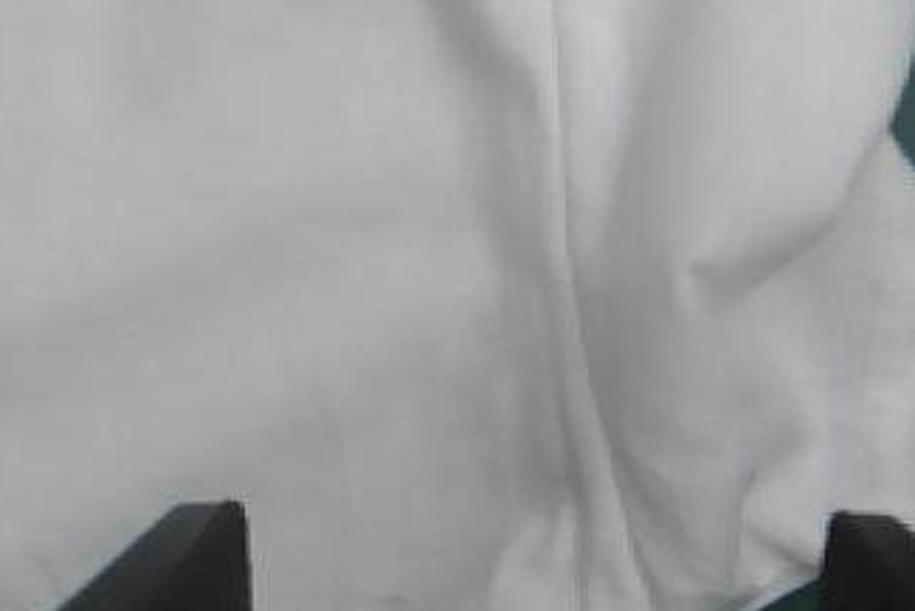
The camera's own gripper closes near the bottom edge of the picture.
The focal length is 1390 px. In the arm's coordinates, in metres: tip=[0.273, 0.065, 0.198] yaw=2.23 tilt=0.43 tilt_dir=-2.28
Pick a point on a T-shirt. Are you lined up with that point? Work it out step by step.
T-shirt: at (305, 74)
Where the gripper would land: (581, 475)
Gap right in the picture ~ -0.050 m
Gap up in the picture ~ 0.068 m
Picture right, in the arm's axes = (cos(yaw), sin(yaw)) = (cos(2.23), sin(2.23)) = (-0.612, 0.790)
Picture up, in the arm's axes = (-sin(yaw), cos(yaw)) = (-0.790, -0.612)
Move = gap right * picture right + gap up * picture up = -0.050 * (-0.612, 0.790) + 0.068 * (-0.790, -0.612) = (-0.023, -0.081) m
Target = tip + move = (0.273, 0.065) + (-0.023, -0.081) = (0.250, -0.016) m
Distance to move = sqrt((-0.023)**2 + (-0.081)**2) = 0.084 m
Lined up (within 0.02 m)? 0.084 >= 0.02, so no
